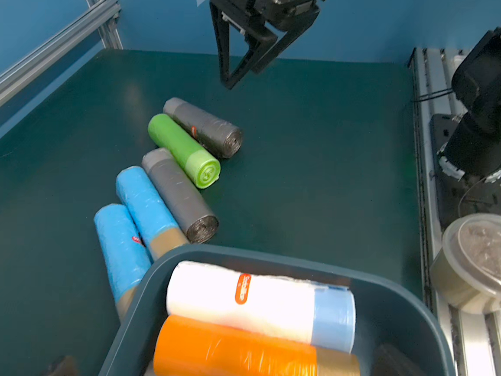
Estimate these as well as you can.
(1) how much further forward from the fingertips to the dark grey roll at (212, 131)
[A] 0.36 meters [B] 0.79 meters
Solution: [A]
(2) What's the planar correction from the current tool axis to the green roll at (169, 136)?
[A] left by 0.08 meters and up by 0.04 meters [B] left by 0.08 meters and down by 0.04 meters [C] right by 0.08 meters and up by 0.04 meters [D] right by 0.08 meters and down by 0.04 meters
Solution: [B]
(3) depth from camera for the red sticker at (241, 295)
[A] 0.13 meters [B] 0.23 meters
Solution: [B]
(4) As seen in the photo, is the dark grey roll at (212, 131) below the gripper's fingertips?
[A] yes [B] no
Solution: [B]
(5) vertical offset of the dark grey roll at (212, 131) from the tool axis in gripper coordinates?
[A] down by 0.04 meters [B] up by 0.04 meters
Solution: [A]
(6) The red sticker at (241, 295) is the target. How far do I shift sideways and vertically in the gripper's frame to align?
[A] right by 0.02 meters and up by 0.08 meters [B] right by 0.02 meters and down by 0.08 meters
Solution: [B]
